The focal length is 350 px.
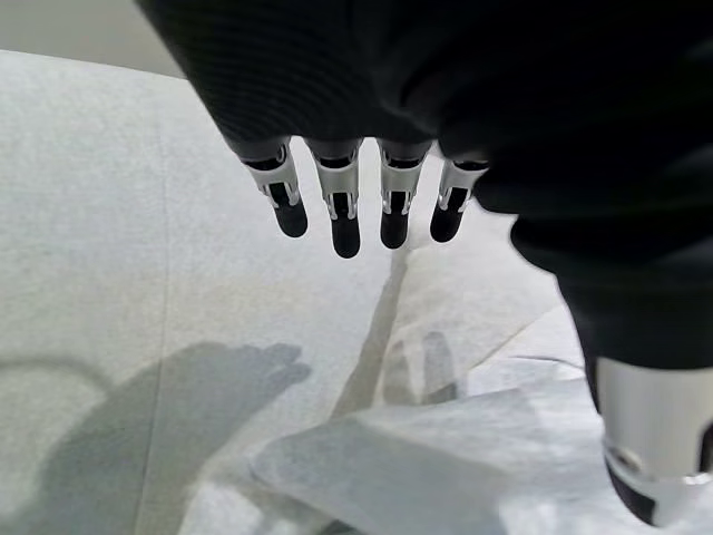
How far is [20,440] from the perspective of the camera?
192 mm

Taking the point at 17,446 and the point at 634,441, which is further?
the point at 17,446

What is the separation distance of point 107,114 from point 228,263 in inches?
5.23

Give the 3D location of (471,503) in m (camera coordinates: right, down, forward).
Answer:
(0.051, 0.103, 0.167)

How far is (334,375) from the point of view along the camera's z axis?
0.27 metres

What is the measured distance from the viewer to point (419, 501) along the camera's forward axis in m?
0.17

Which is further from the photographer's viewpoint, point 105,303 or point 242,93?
point 105,303

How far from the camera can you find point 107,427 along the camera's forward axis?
20.9 cm

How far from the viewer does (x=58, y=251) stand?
214 millimetres

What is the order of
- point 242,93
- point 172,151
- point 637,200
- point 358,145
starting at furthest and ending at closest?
point 172,151 → point 358,145 → point 242,93 → point 637,200

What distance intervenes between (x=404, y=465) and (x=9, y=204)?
276mm

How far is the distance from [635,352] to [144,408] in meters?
0.25

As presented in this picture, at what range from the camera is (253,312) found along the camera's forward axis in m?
0.26

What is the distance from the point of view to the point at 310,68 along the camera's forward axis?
6.3cm

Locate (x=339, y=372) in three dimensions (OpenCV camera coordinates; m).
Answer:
(-0.020, 0.067, 0.275)

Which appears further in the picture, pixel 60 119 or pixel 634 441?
pixel 60 119

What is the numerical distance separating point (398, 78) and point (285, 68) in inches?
0.84

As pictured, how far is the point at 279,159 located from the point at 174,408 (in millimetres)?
186

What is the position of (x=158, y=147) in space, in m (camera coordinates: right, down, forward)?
(-0.151, -0.103, 0.258)

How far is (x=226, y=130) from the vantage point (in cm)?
8.5

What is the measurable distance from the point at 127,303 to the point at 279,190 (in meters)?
0.16

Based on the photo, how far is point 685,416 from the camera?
0.207 ft

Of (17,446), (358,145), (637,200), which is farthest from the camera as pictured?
(17,446)
